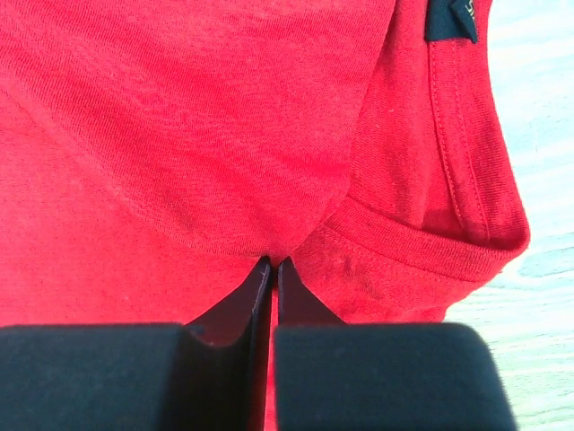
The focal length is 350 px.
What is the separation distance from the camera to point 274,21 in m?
0.115

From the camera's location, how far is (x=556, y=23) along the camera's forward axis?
122 mm

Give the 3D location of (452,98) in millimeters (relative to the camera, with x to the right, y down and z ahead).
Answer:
(57, -42, 122)

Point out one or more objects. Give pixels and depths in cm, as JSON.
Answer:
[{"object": "collar", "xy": [421, 251], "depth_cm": 13.7}, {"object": "red t-shirt", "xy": [179, 107], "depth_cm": 12.2}]

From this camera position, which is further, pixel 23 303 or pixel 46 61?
pixel 23 303

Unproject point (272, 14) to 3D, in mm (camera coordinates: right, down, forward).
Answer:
(-6, -66, 114)

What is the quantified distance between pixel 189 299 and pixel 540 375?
0.185 metres

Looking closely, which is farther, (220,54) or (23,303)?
(23,303)

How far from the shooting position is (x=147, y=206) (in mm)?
125

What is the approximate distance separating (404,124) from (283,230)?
59mm

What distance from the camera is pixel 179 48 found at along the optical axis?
118 mm

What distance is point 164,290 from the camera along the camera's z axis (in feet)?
0.541

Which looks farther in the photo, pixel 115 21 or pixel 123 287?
pixel 123 287

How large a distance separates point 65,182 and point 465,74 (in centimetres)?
16.0

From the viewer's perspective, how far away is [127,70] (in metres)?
0.117

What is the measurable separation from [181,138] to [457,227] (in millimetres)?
111

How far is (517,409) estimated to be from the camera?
19.1cm

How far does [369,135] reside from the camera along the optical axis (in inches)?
5.12
